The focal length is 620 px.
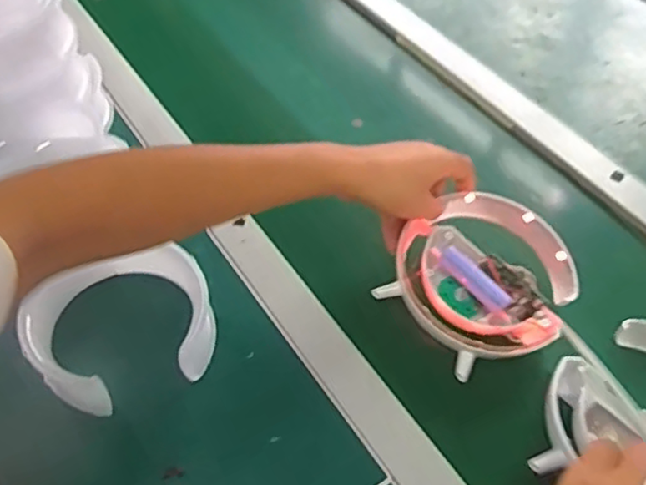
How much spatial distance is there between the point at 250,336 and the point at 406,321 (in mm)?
136

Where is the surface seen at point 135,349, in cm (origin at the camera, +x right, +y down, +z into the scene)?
(-15.7, 8.9, 51.3)

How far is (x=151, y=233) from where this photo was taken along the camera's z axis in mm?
409

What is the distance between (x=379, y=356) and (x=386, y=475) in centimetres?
11.8

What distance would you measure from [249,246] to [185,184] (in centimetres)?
17.7

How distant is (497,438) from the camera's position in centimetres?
49.3

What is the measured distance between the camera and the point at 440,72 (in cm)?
75.0

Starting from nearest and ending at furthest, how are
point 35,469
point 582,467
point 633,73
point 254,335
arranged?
1. point 582,467
2. point 35,469
3. point 254,335
4. point 633,73

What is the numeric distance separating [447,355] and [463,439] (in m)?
0.07

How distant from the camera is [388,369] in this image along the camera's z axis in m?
0.54

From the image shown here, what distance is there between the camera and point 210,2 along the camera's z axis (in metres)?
0.91

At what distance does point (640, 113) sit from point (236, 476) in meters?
0.57

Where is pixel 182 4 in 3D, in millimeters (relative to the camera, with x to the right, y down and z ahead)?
(-212, -358, 942)

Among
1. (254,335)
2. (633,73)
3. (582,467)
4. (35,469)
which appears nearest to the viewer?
(582,467)

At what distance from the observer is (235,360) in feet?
1.66

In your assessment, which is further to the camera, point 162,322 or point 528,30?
point 528,30

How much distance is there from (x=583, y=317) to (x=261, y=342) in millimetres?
278

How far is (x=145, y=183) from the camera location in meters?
0.39

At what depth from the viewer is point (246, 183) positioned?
16.79 inches

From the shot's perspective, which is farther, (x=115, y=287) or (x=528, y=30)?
(x=528, y=30)

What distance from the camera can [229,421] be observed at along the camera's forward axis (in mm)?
473

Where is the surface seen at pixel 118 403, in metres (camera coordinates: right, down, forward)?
(-0.161, 0.127, 0.483)

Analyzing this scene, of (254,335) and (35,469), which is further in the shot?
(254,335)
